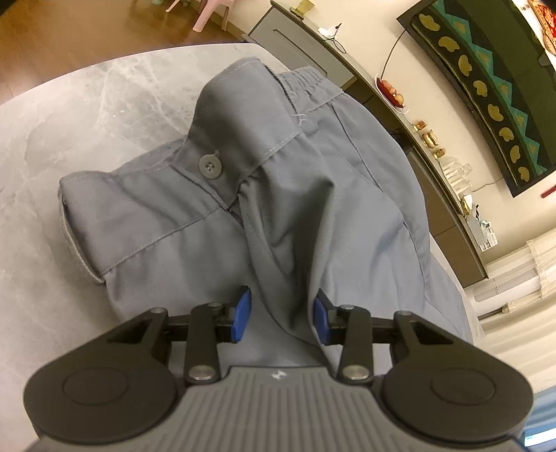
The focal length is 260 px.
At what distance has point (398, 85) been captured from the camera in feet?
4.461

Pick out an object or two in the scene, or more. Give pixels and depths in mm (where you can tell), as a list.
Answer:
- marble table (87, 104)
- pink chair (208, 14)
- dark green wall hanging (486, 87)
- long dark sideboard (434, 163): 1360 mm
- button (210, 167)

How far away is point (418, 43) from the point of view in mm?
1078

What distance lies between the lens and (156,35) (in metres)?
1.019

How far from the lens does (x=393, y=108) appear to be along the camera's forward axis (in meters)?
1.268

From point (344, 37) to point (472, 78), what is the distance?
0.860 metres

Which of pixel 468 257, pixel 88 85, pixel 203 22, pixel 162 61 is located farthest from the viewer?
pixel 468 257

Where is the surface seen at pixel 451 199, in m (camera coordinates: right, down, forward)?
(1.093, -0.236, 1.379)

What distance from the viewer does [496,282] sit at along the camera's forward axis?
148.2 cm

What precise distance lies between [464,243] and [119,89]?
191.4cm

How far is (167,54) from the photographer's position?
0.188m

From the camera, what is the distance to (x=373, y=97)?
1.386 meters

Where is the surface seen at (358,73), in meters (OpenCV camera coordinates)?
(0.430, -0.879, 1.157)

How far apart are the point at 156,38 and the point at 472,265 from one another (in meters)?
2.510

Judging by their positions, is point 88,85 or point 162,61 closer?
point 88,85

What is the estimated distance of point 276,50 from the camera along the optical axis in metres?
1.223

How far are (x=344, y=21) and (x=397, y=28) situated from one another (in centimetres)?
34.6
